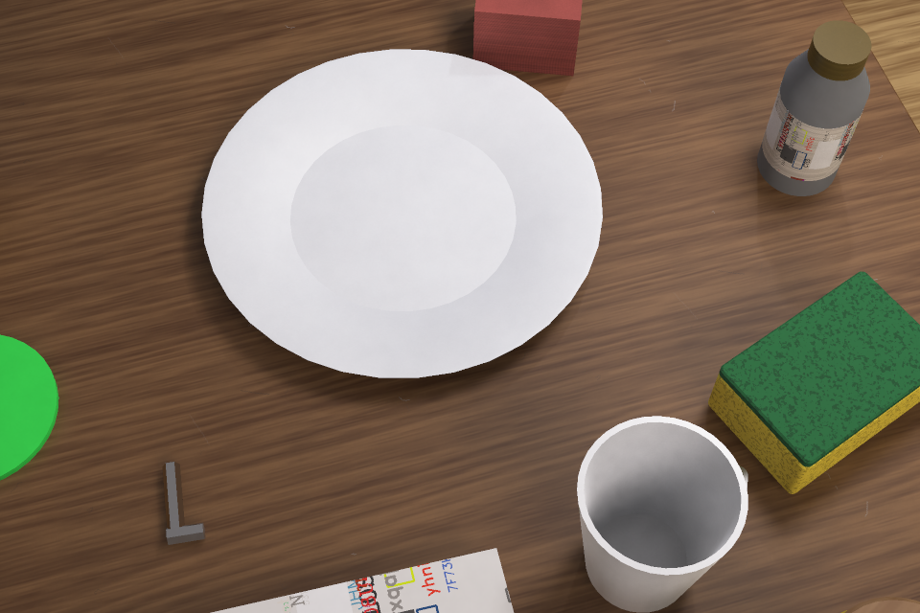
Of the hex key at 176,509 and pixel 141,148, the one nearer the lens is the hex key at 176,509.
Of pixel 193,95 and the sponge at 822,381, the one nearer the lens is the sponge at 822,381.
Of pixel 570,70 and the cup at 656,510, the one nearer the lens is the cup at 656,510.
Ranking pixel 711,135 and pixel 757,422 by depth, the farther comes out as pixel 711,135.
